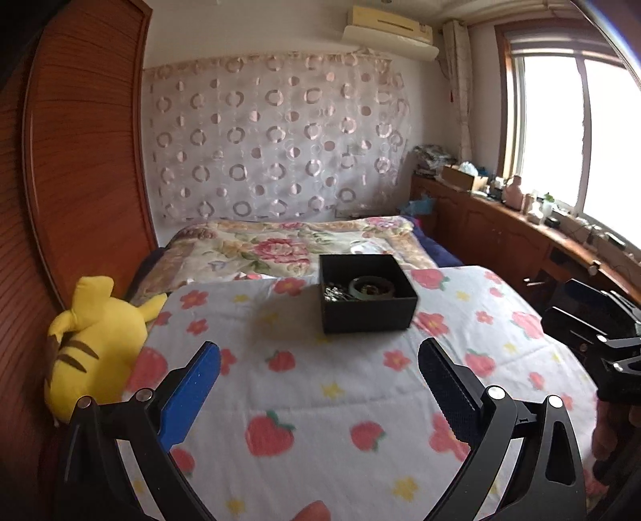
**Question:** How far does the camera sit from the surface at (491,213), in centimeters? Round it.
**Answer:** ~130 centimeters

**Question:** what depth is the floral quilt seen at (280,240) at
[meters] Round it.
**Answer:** ~1.25 meters

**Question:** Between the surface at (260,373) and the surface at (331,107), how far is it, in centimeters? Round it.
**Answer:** ~209 centimeters

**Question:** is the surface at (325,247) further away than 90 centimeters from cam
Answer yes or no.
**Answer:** Yes

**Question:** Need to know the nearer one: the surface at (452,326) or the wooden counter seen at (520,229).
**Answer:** The surface at (452,326)

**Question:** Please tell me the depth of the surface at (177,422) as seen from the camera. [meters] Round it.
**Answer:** ~0.06 meters

